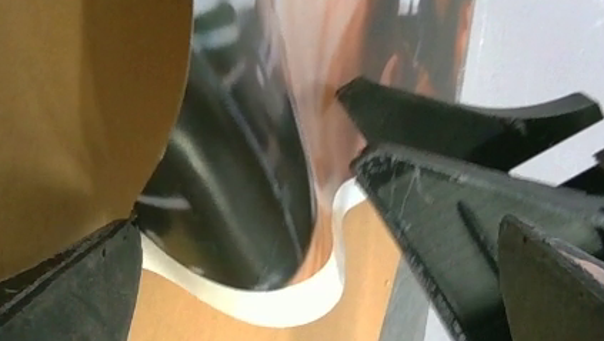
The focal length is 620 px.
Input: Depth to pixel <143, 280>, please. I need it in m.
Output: It's about 0.177 m away.
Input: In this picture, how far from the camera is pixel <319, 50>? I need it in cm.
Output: I'd say 24.7 cm.
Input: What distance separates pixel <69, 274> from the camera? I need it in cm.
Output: I'd say 10.9 cm.
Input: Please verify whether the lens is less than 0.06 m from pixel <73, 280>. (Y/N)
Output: N
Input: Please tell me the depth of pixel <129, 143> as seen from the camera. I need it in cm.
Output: The camera is 15.7 cm from pixel <129, 143>.
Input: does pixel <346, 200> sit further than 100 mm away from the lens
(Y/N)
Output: Y
